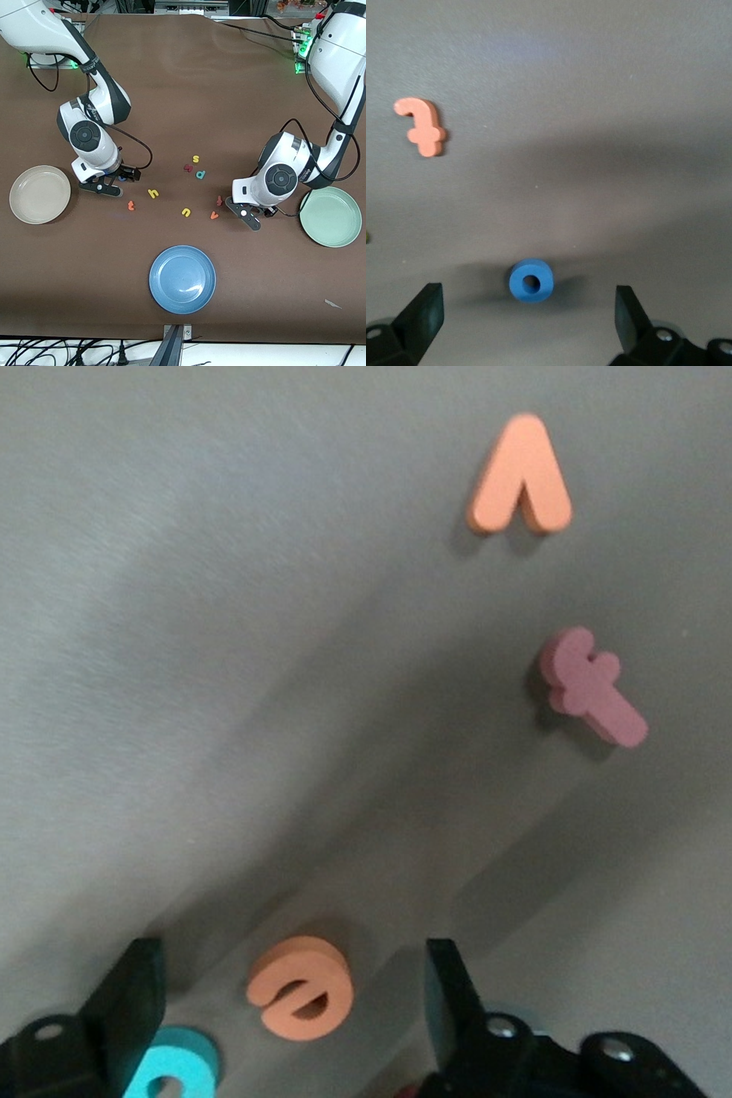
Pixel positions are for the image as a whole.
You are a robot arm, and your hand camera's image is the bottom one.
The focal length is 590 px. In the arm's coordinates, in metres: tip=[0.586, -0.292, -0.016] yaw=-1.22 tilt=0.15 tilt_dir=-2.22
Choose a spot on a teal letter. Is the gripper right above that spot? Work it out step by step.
Teal letter: at (177, 1071)
Where the gripper would land: (294, 962)
Offset right in the picture ≈ -0.030 m
Offset up in the picture ≈ -0.019 m
Picture right, in the arm's axes = (cos(yaw), sin(yaw)) = (cos(-1.22), sin(-1.22)) = (0.344, -0.939)
Picture up, in the arm's axes = (-sin(yaw), cos(yaw)) = (0.939, 0.344)
Move = offset right × picture right + offset up × picture up = -0.030 × (0.344, -0.939) + (-0.019) × (0.939, 0.344) = (-0.028, 0.022) m
Target = tip + move = (0.586, -0.292) + (-0.028, 0.022) = (0.558, -0.270) m
Distance to move = √((-0.028)² + 0.022²) = 0.036 m
Lined up (within 0.02 m)? 0.036 ≥ 0.02, so no
